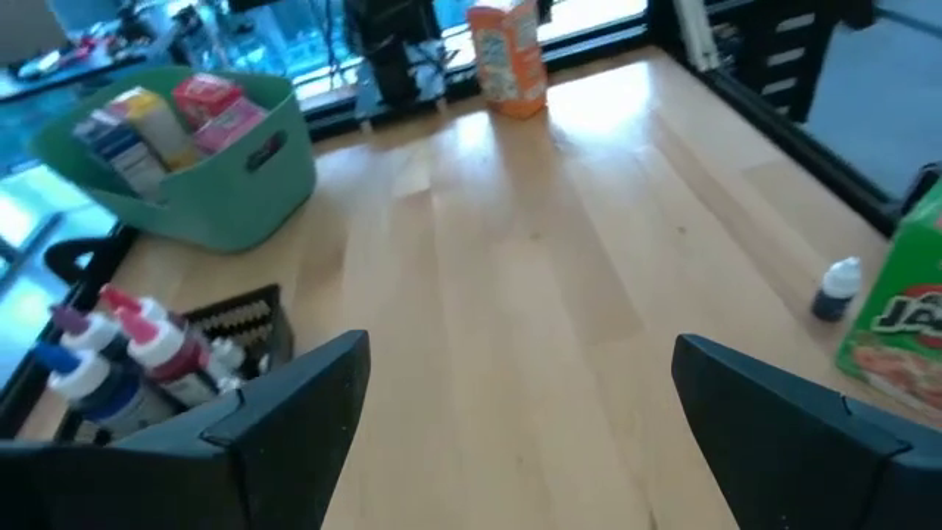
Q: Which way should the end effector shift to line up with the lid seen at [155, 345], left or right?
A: left
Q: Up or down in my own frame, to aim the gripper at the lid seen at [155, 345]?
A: down
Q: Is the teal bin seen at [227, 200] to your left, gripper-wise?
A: yes
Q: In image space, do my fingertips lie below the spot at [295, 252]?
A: yes
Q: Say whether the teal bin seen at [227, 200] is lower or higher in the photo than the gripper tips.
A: higher
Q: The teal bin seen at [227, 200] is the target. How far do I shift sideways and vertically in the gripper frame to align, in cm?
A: left by 25.4 centimeters; down by 4.0 centimeters
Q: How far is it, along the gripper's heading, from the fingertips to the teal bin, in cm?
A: about 36.0 centimeters
